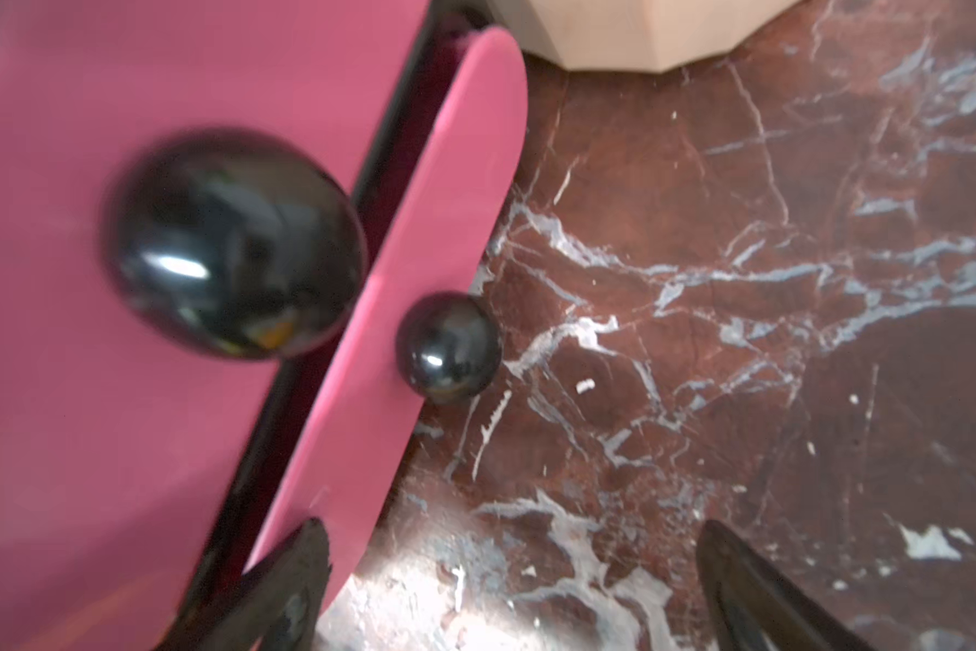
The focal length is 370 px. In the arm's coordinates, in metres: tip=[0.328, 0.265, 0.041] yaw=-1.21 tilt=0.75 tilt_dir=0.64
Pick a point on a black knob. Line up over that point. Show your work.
Black knob: pixel (238, 253)
Spot straight below the gripper: (533, 510)
Error right in the image: about -0.029 m
Error up in the image: about 0.051 m
Image right, in the arm's axes = (cos(yaw), sin(yaw)) = (cos(-1.21), sin(-1.21)) = (0.353, -0.936)
Image up, in the arm's axes = (-sin(yaw), cos(yaw)) = (0.936, 0.353)
Move = error right * image right + error up * image up = -0.029 * (0.353, -0.936) + 0.051 * (0.936, 0.353) = (0.037, 0.045) m
New position = tip + move = (0.328, 0.265) + (0.037, 0.045) = (0.365, 0.310) m
Length of the move = sqrt(0.037^2 + 0.045^2) = 0.058 m
Lined up before moving (within 0.02 m)? 0.058 >= 0.02, so no
